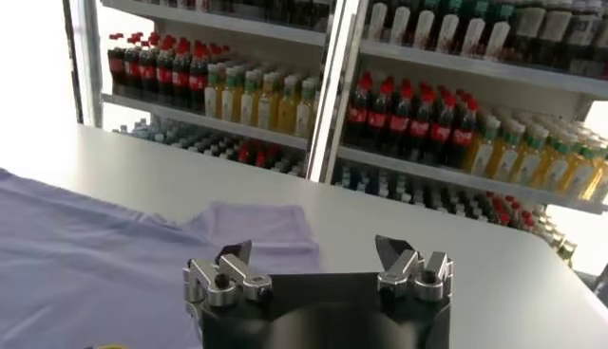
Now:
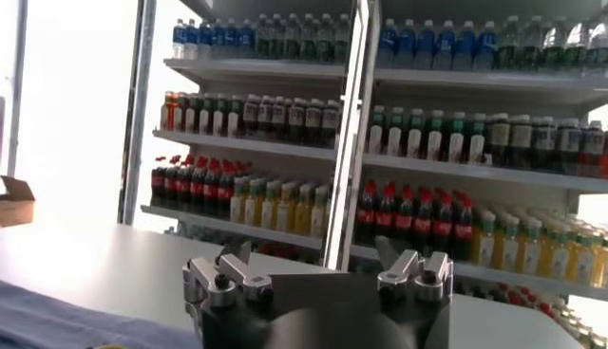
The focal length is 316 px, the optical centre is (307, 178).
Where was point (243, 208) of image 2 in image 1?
[220, 101]
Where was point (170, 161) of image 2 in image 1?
[129, 40]
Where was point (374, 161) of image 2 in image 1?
[372, 50]
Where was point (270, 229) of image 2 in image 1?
[250, 126]
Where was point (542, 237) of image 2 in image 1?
[544, 147]
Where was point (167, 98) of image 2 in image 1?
out of view
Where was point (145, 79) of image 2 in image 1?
out of view
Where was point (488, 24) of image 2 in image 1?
out of view
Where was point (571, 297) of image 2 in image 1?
[552, 205]
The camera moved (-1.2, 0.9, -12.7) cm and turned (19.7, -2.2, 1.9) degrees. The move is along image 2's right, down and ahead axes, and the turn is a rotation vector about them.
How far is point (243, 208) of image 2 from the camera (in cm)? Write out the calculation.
Same point in image 1: (220, 101)
Lens distortion: small
With the camera's turn undone = (220, 101) rotated by (-19.7, 2.2, -1.9) degrees = (234, 214)
Shift in x = 234 − 243 = -9 px, too small to triangulate
Depth ≈ 134.8 cm
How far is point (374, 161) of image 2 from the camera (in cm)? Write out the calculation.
Same point in image 1: (372, 50)
Lens distortion: small
With the camera's turn undone = (372, 50) rotated by (-19.7, 2.2, -1.9) degrees = (377, 162)
Shift in x = 377 − 374 = 3 px, too small to triangulate
Depth ≈ 119.2 cm
